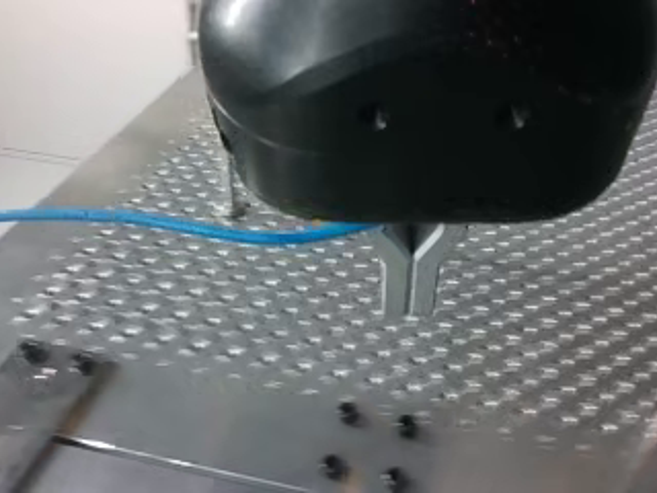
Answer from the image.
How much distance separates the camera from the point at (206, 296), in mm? 379
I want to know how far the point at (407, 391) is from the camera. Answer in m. 0.326
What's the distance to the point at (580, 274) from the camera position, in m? 0.402
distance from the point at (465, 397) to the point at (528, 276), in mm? 114
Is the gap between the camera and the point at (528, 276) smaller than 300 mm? no
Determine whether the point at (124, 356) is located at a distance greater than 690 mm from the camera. no
